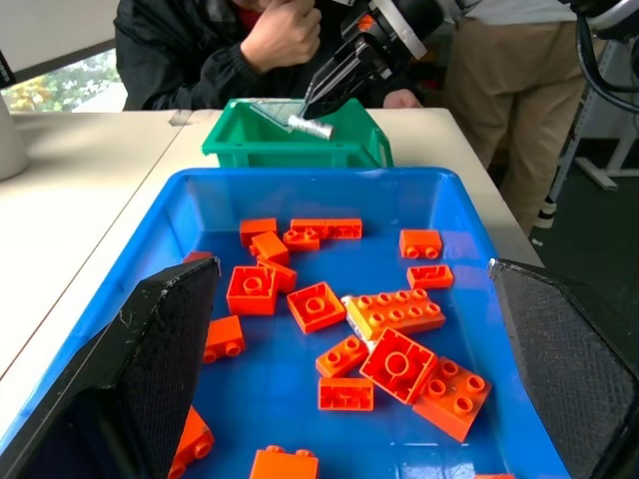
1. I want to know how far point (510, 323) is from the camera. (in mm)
90 millimetres
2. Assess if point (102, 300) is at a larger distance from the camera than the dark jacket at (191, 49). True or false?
False
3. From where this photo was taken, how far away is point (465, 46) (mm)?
886 millimetres
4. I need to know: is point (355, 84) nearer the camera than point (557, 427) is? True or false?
False
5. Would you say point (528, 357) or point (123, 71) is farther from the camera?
Point (123, 71)
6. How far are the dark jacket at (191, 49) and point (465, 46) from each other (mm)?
604 millimetres
